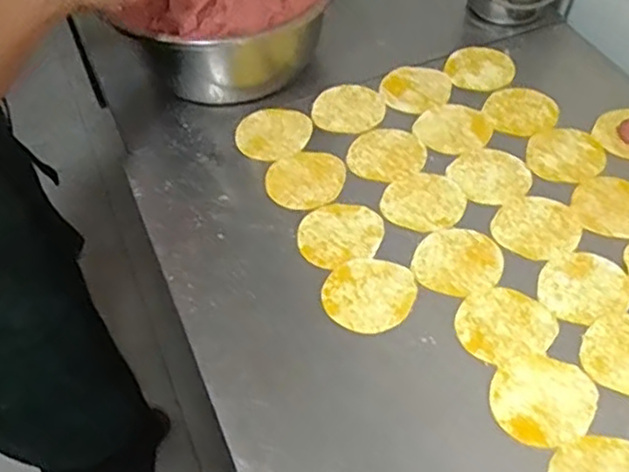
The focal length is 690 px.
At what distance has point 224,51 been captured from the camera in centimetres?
76.9

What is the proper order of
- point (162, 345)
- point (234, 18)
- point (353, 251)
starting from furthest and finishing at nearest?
point (162, 345), point (234, 18), point (353, 251)

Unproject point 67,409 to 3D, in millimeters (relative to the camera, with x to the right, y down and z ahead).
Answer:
(-300, 211, 847)

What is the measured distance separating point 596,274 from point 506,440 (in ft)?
0.643

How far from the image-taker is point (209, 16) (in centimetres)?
75.3

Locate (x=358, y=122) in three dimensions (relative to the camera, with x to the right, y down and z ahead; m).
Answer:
(0.051, -0.130, 0.786)

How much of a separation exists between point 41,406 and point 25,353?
0.327ft

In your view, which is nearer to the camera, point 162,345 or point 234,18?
point 234,18

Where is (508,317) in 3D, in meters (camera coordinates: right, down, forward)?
(0.177, 0.074, 0.619)

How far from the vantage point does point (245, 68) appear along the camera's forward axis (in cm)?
78.7

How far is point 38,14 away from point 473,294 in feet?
1.456

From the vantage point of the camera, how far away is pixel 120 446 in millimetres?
923

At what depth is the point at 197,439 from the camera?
4.427ft

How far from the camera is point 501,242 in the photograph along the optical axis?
67.6 centimetres

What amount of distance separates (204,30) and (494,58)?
1.178 feet

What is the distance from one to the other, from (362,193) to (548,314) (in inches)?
8.82

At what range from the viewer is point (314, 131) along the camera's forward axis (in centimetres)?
77.7

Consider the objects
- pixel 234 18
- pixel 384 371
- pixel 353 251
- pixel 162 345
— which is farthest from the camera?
pixel 162 345

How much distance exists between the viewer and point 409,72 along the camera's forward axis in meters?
0.830

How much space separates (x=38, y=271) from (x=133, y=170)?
144 millimetres

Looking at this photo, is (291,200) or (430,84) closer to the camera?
(291,200)

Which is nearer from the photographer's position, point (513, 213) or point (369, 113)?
point (513, 213)

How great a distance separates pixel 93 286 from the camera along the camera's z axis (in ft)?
5.157
